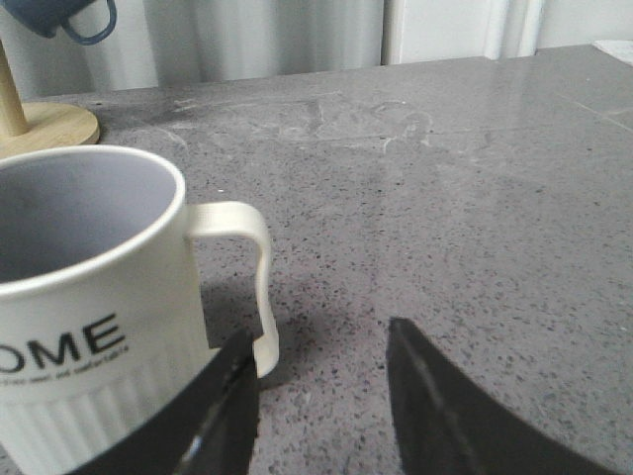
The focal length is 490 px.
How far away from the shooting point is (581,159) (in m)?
0.39

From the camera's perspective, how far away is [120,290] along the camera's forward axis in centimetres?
12.9

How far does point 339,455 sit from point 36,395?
0.10 metres

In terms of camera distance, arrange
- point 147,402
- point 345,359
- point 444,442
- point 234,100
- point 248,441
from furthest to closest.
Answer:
1. point 234,100
2. point 345,359
3. point 147,402
4. point 248,441
5. point 444,442

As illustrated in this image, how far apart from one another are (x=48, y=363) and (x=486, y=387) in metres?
0.17

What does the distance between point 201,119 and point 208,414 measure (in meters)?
0.41

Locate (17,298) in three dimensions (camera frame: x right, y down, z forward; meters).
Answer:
(-0.069, 0.017, 0.115)

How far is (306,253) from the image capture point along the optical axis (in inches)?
11.21

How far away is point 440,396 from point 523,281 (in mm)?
206

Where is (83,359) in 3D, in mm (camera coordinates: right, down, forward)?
(-62, 36, 133)

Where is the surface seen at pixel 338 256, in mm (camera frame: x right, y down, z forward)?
(15, 18, 282)

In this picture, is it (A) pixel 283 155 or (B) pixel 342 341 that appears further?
(A) pixel 283 155

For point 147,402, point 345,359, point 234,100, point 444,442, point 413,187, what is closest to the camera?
point 444,442

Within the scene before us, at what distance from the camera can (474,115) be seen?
463 millimetres

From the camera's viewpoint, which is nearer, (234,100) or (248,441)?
(248,441)

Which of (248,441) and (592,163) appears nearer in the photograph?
(248,441)

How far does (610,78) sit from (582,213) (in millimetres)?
323

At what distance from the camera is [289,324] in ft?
0.78

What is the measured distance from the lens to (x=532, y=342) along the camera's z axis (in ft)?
0.75

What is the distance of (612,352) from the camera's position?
0.730 feet

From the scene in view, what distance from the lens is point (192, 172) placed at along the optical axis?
1.215ft

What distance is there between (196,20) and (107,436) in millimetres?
517

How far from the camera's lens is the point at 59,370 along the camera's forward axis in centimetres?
13.2
